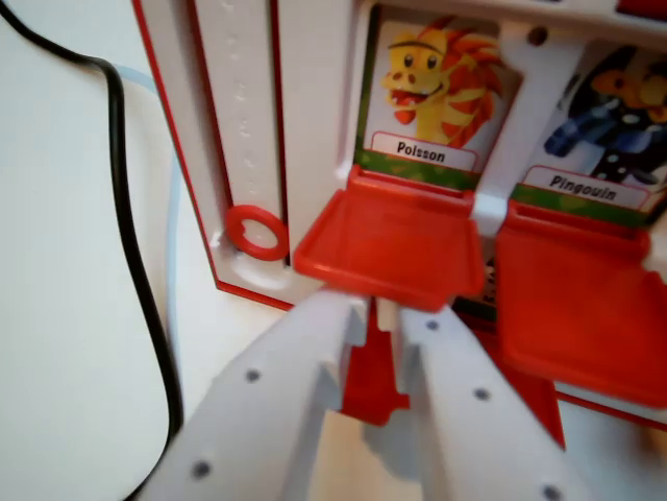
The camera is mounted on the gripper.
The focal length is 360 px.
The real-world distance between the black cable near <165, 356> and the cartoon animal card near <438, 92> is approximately 12.1 centimetres.
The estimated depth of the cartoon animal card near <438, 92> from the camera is 6.5 centimetres.
